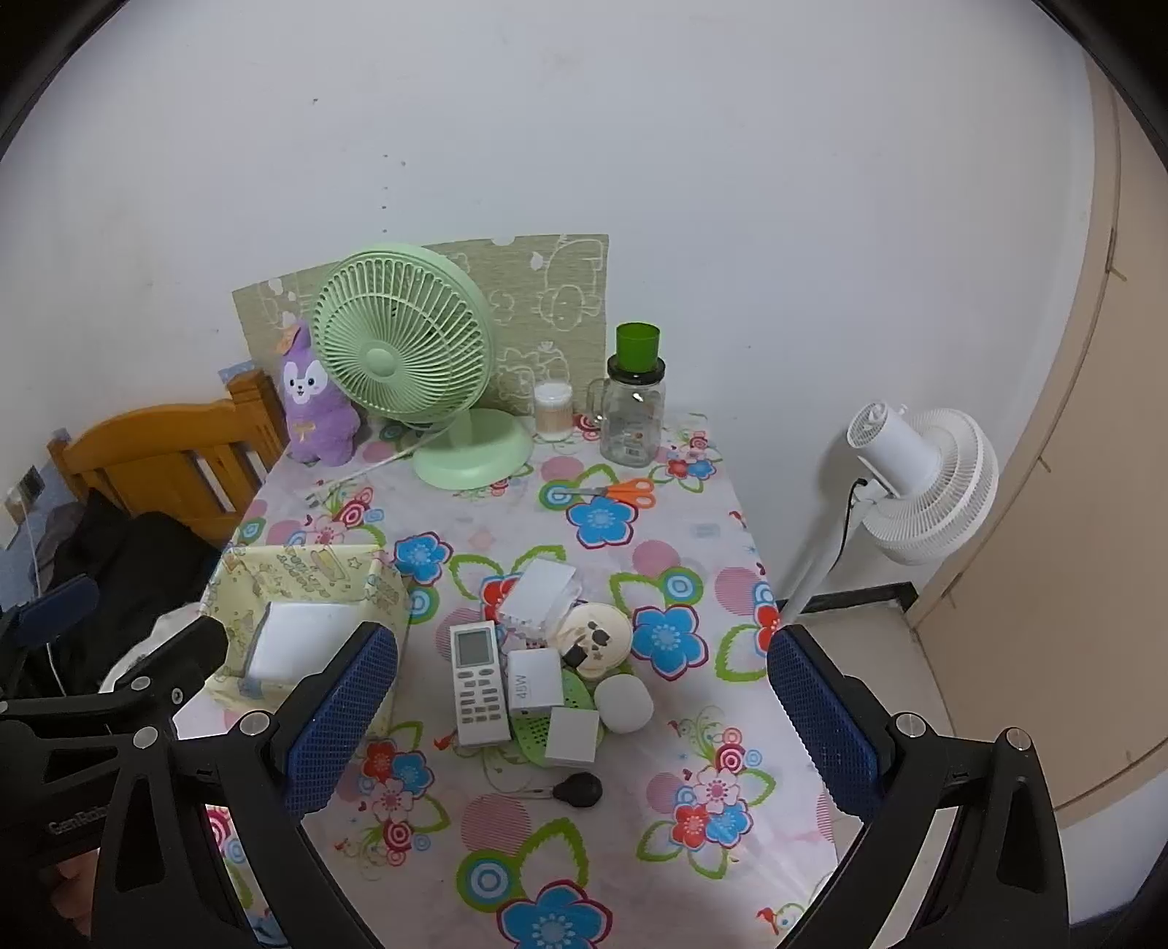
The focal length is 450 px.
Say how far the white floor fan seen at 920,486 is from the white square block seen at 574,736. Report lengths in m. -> ~0.643 m
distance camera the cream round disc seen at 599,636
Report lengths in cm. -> ~41.5 cm
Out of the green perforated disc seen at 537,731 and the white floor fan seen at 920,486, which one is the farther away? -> The white floor fan
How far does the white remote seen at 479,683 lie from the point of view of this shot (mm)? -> ~368 mm
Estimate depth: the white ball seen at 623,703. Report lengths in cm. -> ~36.0 cm
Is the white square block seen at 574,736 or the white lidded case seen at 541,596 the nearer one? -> The white square block
